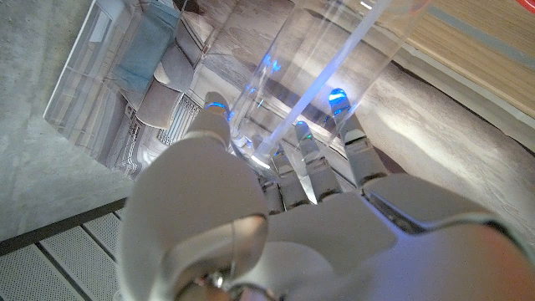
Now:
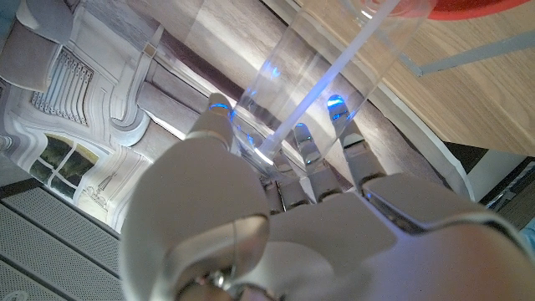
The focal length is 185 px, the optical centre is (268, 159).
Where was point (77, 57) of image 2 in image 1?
[193, 101]
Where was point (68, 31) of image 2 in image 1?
[189, 82]
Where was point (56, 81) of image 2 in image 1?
[176, 120]
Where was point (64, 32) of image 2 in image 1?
[186, 83]
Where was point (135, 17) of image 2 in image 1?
[240, 66]
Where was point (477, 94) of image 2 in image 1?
out of view
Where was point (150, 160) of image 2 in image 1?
hidden
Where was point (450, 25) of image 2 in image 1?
out of view
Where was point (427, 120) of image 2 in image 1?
out of view
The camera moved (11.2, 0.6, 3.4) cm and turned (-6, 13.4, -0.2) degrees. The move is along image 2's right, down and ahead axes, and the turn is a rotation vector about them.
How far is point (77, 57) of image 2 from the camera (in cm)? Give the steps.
Same point in image 1: (193, 101)
Lens distortion: small, but non-square pixels can throw off triangulation
Depth: about 46.2 cm
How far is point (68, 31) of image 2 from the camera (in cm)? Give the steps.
Same point in image 1: (189, 82)
Lens distortion: small, but non-square pixels can throw off triangulation
Depth: about 45.2 cm
